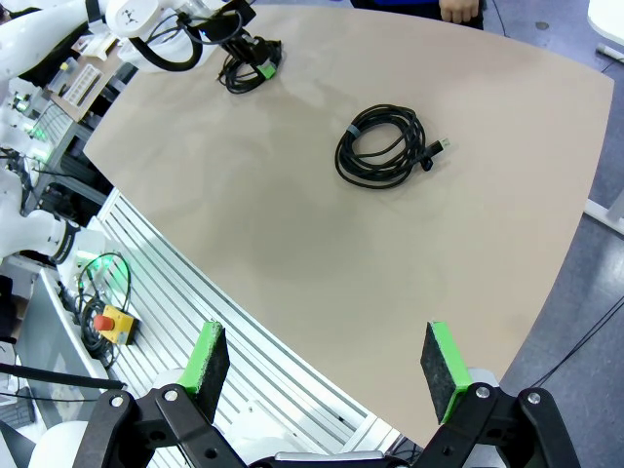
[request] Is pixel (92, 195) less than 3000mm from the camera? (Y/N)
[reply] Y
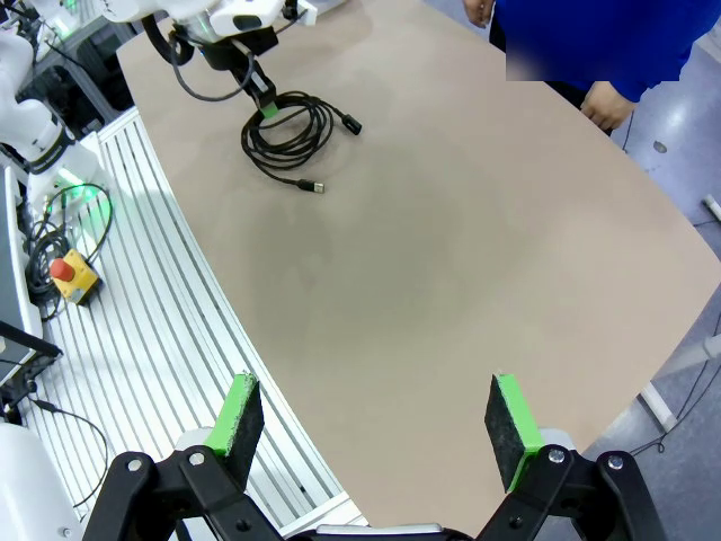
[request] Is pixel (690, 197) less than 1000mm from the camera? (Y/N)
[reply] N
